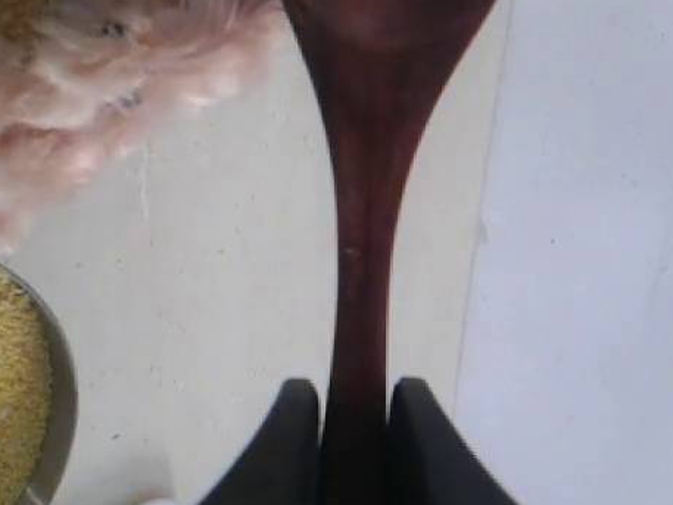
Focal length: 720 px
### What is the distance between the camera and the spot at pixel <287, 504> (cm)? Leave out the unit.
8.1

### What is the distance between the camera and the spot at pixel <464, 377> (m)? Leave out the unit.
0.660

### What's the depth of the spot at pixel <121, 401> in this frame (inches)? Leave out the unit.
14.3

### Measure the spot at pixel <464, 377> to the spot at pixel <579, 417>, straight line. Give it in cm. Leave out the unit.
10.5

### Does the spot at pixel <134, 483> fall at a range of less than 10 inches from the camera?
No.

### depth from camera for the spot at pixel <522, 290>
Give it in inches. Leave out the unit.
23.8

